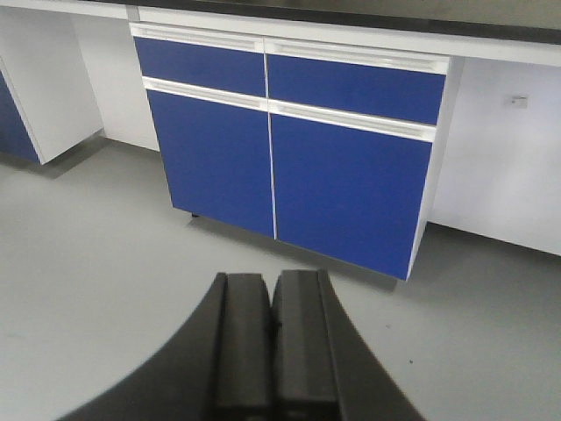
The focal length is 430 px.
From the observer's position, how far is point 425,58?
81.2cm

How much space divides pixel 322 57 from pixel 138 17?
1.564 ft

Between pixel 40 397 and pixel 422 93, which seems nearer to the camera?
pixel 422 93

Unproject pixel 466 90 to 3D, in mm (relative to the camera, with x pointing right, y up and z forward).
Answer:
(512, 263, 1138)

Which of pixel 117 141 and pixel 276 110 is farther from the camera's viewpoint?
pixel 117 141

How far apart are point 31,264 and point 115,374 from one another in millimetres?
538

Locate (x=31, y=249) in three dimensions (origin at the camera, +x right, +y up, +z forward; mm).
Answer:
(-778, -190, 1427)

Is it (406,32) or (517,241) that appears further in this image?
(517,241)

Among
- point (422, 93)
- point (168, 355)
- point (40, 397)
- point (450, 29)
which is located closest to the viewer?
point (168, 355)

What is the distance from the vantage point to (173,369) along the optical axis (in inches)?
3.01

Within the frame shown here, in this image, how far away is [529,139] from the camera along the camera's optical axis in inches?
44.71

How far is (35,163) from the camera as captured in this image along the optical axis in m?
1.886

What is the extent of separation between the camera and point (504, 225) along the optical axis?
1.308 metres

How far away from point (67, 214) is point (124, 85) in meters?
0.546

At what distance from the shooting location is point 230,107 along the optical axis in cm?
109.0

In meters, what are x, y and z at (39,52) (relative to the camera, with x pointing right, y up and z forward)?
(-0.826, 0.500, 1.566)

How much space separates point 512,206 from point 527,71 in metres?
0.402

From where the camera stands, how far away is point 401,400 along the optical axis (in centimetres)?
7.1

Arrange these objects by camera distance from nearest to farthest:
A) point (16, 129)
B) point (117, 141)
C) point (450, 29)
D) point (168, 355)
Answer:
point (168, 355)
point (450, 29)
point (16, 129)
point (117, 141)

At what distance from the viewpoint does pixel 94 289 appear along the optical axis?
126.4 cm

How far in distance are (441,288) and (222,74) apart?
841mm

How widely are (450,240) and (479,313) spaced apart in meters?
0.282

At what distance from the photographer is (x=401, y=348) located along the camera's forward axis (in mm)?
1094
